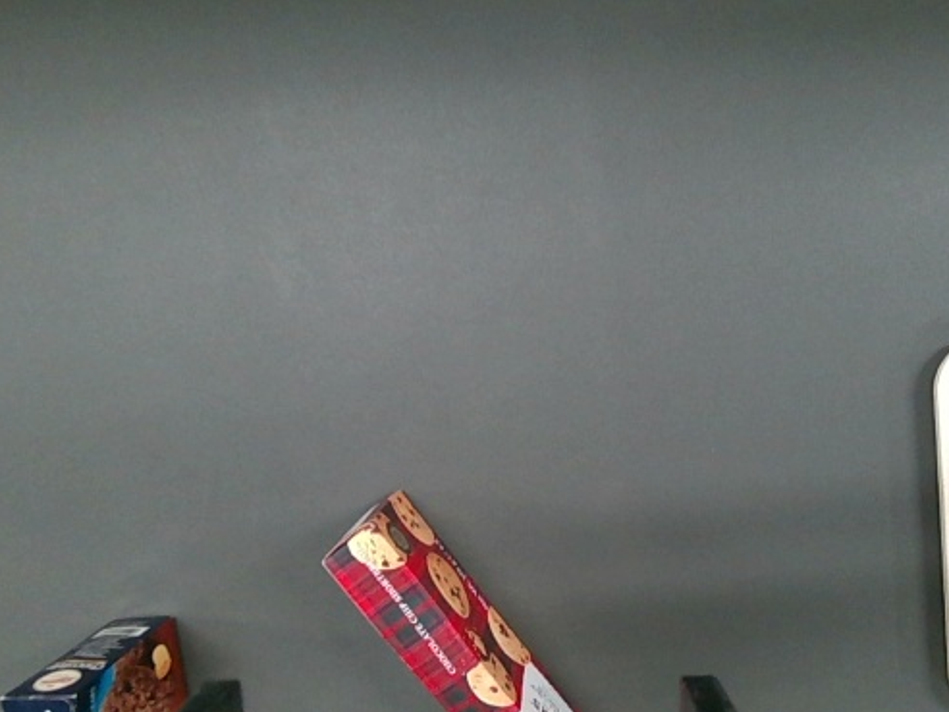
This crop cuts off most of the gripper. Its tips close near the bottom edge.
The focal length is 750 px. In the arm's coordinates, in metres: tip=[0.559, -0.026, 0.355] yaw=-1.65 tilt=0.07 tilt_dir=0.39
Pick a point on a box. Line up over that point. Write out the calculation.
Box: at (392, 564)
Spot straight below the gripper: (507, 465)
Error right in the image ≈ -0.065 m
Error up in the image ≈ -0.046 m
Image right, in the arm's axes = (cos(yaw), sin(yaw)) = (cos(-1.65), sin(-1.65)) = (-0.079, -0.997)
Image up, in the arm's axes = (-sin(yaw), cos(yaw)) = (0.997, -0.079)
Move = error right × image right + error up × image up = -0.065 × (-0.079, -0.997) + (-0.046) × (0.997, -0.079) = (-0.041, 0.068) m
New position = tip + move = (0.559, -0.026) + (-0.041, 0.068) = (0.518, 0.042) m
Length of the move = √((-0.041)² + 0.068²) = 0.079 m
Already lined up (within 0.02 m)? 0.079 ≥ 0.02, so no
